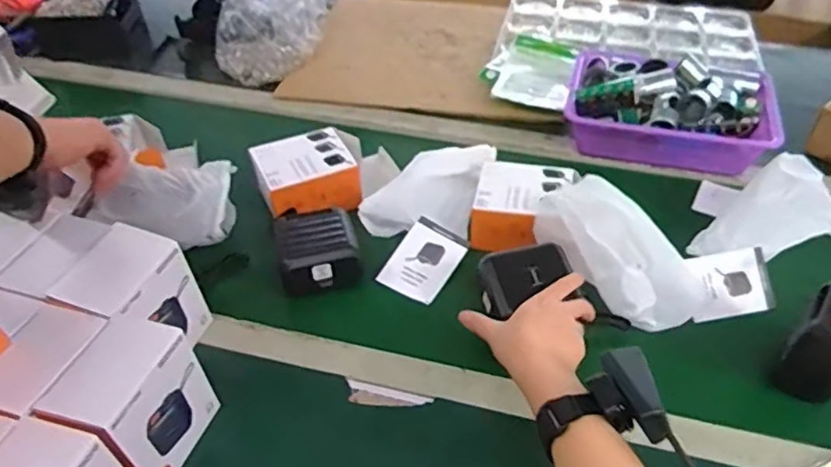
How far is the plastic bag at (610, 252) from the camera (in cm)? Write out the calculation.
Edges: (554, 190), (690, 319)
Actual span ≈ 20.4 cm
Apparent span = √((690 - 554)² + (319 - 190)²) = 187 px
Focal length ≈ 590 px
Depth = focal length · actual span / apparent span = 590 · 20.4 / 187 = 64.4 cm
